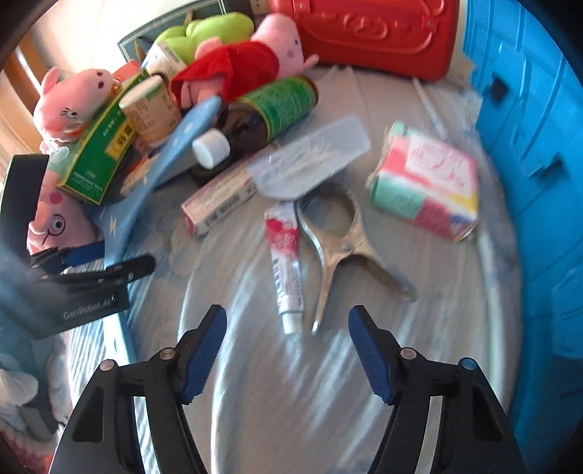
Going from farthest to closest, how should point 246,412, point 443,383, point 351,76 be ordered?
point 351,76, point 246,412, point 443,383

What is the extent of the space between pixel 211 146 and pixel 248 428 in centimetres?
20.2

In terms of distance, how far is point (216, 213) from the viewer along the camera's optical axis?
6.77 inches

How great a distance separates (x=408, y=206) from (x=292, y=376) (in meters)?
0.14

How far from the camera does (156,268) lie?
0.17 m

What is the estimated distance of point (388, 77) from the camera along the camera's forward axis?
0.26m

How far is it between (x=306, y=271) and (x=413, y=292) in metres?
0.08

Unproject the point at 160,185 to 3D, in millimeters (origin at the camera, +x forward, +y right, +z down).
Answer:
(214, -140, -71)

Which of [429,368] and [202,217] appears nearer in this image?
[429,368]

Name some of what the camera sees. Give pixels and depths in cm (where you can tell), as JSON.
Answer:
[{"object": "striped cloth", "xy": [90, 349]}, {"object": "clear plastic case", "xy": [309, 160]}, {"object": "red case", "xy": [367, 33]}, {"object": "pink tissue pack", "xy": [425, 182], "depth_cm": 12.3}, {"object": "long pink carton", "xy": [218, 204], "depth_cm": 16.8}, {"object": "metal clamp", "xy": [335, 251], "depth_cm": 13.9}]

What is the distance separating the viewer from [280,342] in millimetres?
139

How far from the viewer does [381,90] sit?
0.785ft

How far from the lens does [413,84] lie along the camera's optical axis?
0.25 meters

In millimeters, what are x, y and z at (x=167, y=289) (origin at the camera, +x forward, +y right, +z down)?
(165, -98, 33)

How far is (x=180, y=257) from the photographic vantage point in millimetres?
174

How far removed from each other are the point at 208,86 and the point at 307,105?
4.05 inches

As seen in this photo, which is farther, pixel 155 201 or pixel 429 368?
pixel 155 201

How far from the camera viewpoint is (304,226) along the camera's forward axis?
0.15 metres
